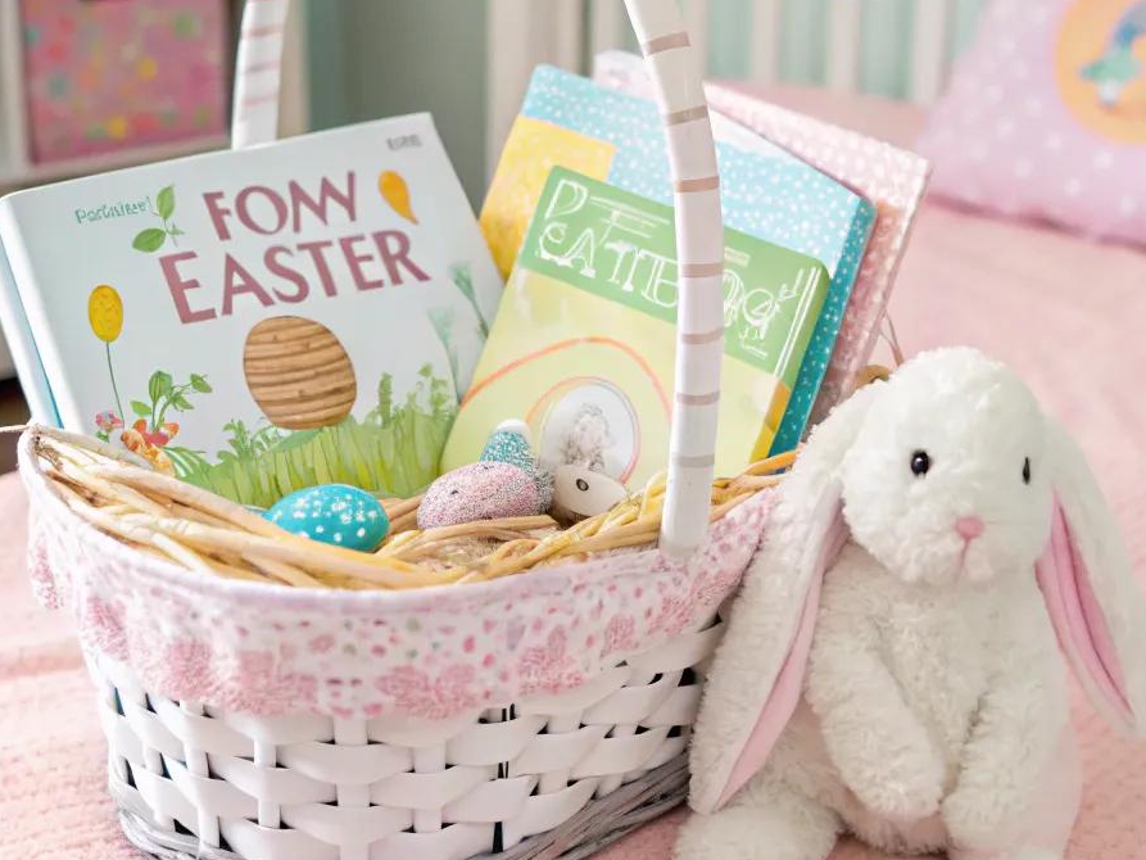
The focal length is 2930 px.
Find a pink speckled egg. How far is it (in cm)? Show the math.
Position in the image: (479, 496)
Endpoints: (420, 506), (537, 488)
Size in the image = sqrt((537 - 420)^2 + (506 - 488)^2) = 118 px
Real size: about 5.5 cm
Distance from the camera = focal length * real size / size in the image = 2930 * 5.5 / 118 = 136.6 cm
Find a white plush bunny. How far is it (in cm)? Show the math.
Position in the image: (924, 661)
Endpoints: (889, 850), (983, 360)
Size in the image = sqrt((983 - 889)^2 + (850 - 360)^2) = 499 px
Real size: about 21.7 cm
Distance from the camera = focal length * real size / size in the image = 2930 * 21.7 / 499 = 127.4 cm
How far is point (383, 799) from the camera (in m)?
1.23
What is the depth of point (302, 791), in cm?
122.7
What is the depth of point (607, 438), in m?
1.45
